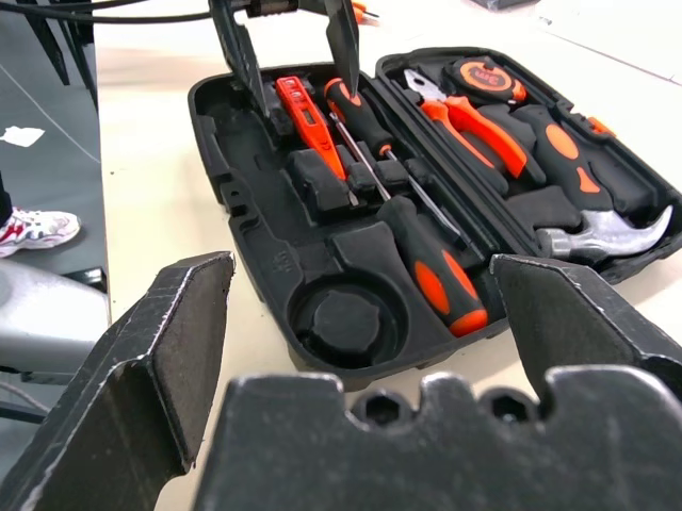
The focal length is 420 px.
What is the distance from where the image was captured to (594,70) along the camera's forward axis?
0.448 meters

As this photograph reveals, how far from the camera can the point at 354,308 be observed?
207 millimetres

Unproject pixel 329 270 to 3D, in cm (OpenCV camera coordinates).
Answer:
(-0.4, 0.9, 21.9)

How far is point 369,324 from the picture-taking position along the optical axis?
0.667 ft

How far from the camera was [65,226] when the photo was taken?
1.072 metres

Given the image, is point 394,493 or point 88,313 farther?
point 88,313

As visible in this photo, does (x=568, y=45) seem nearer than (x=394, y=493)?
No

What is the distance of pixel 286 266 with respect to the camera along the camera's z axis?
0.698 feet

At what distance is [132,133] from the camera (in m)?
0.291

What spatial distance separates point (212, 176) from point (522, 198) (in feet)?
0.628

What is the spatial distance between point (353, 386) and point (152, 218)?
0.153m

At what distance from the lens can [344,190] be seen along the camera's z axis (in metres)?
0.254

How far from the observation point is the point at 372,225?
0.235m

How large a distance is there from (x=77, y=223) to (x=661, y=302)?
1225 mm

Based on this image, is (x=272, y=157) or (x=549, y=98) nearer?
(x=272, y=157)

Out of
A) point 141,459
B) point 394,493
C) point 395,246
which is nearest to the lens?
point 394,493

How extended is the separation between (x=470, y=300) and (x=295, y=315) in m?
0.087

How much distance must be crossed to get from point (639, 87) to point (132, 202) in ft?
1.637

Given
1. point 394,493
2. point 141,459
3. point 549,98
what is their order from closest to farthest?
1. point 394,493
2. point 141,459
3. point 549,98

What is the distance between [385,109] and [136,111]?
18.4 centimetres

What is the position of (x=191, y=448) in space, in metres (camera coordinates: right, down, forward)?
(-0.024, 0.032, 0.068)

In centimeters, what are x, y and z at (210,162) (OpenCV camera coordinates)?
(-7.5, -5.4, 24.6)

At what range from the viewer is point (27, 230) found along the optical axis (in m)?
1.040
